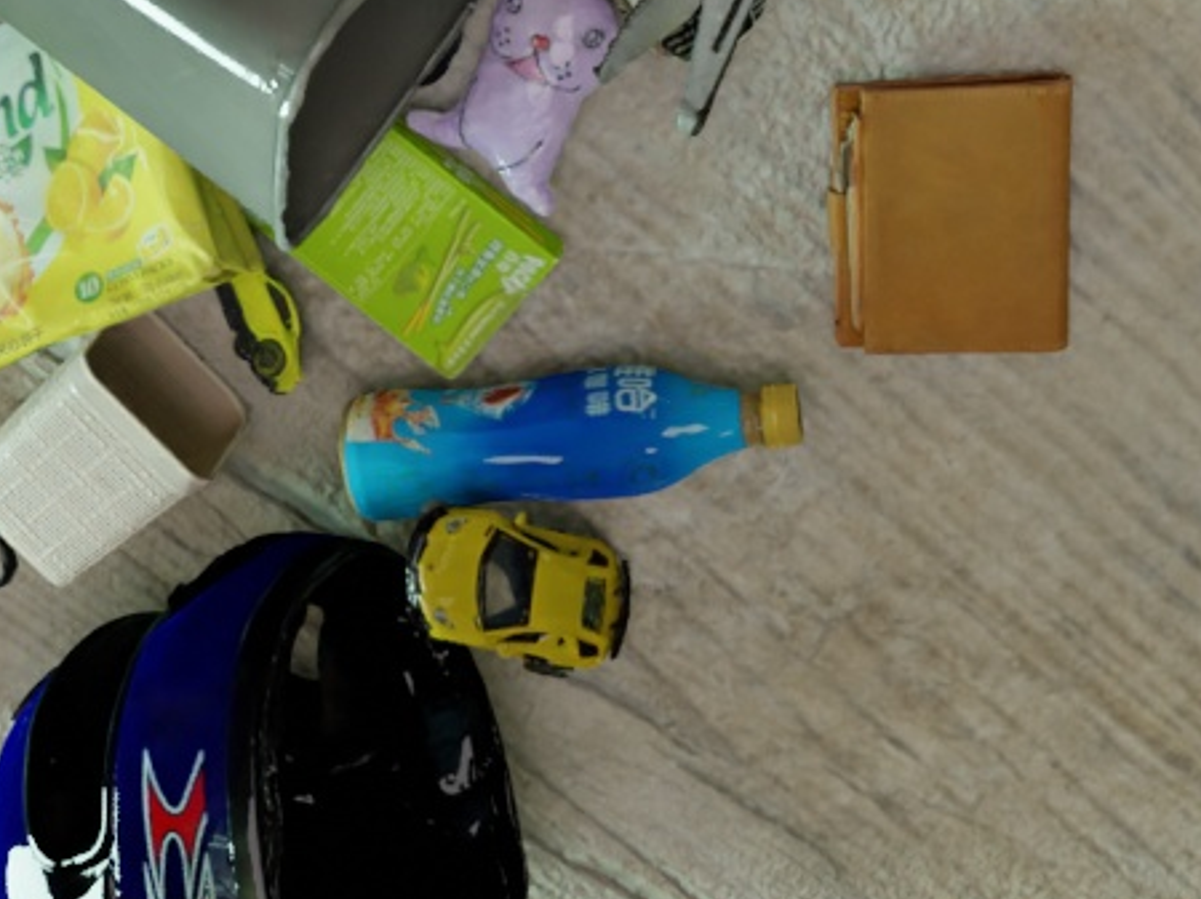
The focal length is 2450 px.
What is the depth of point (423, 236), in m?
1.171
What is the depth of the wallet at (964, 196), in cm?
112.0
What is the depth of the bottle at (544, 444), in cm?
118.3
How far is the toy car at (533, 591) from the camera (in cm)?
117.9
